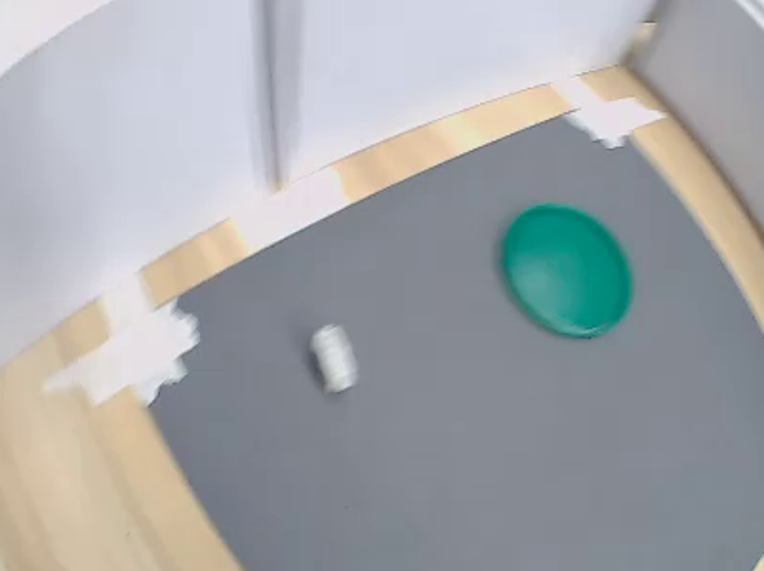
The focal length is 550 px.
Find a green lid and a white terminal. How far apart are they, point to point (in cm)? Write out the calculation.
Green lid: at (566, 269), depth ≈ 30.2 cm
White terminal: at (334, 360), depth ≈ 25.2 cm
Offset across the image ≈ 13.9 cm
Depth offset = 30.2 - 25.2 = 5.0 cm
Straight-line distance = √(offset across the image² + depth offset²) = √(13.9² + 5.0²) = 14.8 cm
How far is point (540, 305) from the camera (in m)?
0.29
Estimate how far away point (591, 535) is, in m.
0.25
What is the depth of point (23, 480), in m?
0.22
